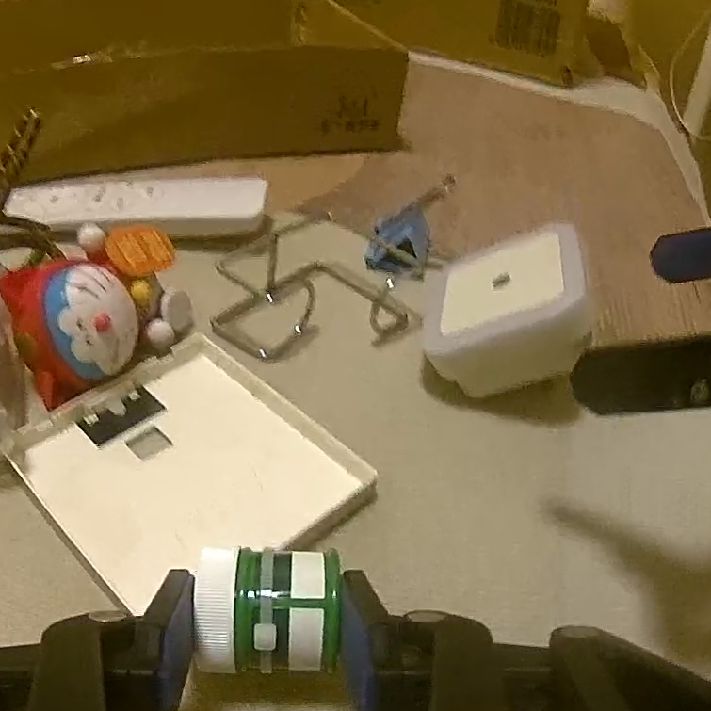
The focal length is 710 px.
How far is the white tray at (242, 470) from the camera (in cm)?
23.2
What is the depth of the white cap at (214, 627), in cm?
14.4
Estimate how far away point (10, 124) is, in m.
0.32
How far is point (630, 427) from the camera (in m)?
0.25
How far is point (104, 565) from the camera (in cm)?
19.6
